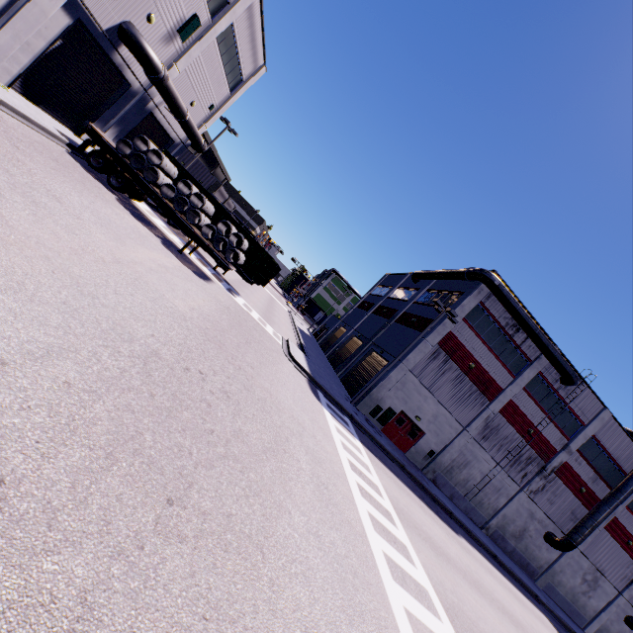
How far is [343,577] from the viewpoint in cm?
576

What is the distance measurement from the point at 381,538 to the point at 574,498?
30303 mm

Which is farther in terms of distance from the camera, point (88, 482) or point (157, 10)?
point (157, 10)

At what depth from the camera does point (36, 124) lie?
13.4 metres

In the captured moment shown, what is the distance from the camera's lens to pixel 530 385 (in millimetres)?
26188

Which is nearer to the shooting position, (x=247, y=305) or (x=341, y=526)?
(x=341, y=526)

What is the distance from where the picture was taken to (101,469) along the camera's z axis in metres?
3.60

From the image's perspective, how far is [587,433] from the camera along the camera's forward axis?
27047mm

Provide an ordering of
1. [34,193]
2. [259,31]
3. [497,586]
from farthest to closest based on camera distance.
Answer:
1. [259,31]
2. [497,586]
3. [34,193]

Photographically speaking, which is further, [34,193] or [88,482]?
[34,193]

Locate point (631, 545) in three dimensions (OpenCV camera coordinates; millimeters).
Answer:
(29237, 21251, 29375)

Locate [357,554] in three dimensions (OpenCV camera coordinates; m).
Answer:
(0.89, 5.14, 6.84)

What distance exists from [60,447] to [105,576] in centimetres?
139

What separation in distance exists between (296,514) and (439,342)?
2111 cm

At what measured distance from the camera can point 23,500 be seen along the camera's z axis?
2771 mm

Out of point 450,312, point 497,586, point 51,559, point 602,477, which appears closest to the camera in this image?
point 51,559

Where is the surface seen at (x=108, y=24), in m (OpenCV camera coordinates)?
(-9.94, -13.96, 15.12)

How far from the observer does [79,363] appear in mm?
4637

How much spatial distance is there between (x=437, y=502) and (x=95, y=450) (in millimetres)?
22773

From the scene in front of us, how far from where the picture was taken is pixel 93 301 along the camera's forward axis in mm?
6301

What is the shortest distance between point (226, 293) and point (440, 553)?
1633 centimetres

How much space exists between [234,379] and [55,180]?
877cm

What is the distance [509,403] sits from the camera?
26.0 m
